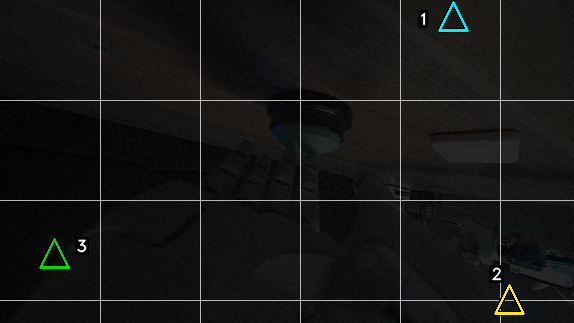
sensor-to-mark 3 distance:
20 inches
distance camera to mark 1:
3 inches
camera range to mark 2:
65 inches
